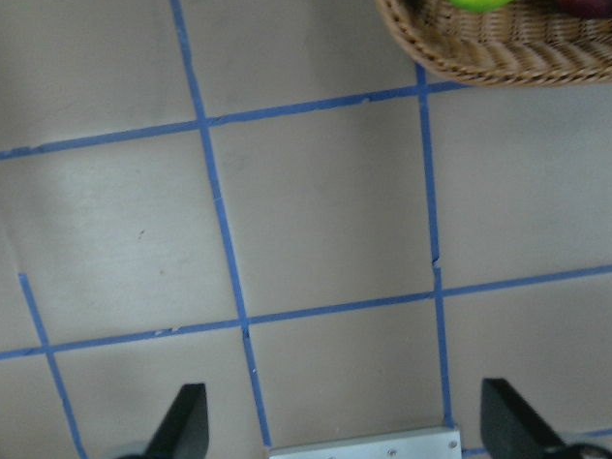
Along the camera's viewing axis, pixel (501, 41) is 453 mm out.
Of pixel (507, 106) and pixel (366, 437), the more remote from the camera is pixel (366, 437).
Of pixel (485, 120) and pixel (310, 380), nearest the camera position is pixel (485, 120).
